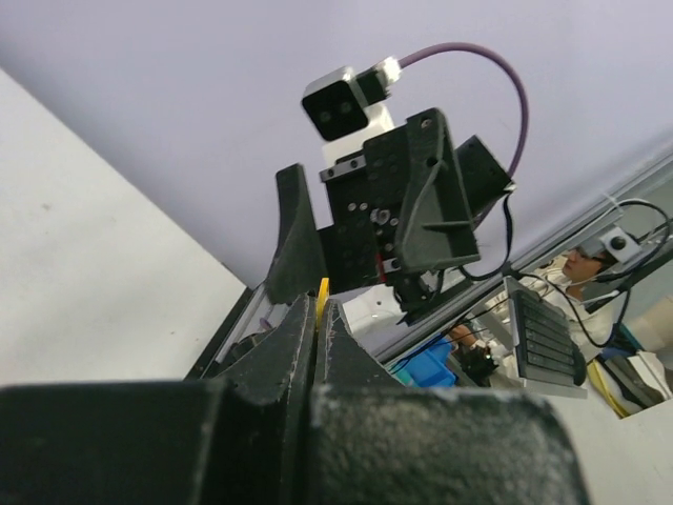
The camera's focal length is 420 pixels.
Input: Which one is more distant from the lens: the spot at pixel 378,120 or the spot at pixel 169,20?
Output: the spot at pixel 169,20
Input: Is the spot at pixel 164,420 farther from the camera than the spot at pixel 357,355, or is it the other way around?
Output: the spot at pixel 357,355
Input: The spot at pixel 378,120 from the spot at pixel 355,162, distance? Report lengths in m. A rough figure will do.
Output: 0.04 metres
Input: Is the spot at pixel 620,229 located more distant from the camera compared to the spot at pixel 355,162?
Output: yes
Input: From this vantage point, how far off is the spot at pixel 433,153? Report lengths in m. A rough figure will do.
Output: 0.24 metres
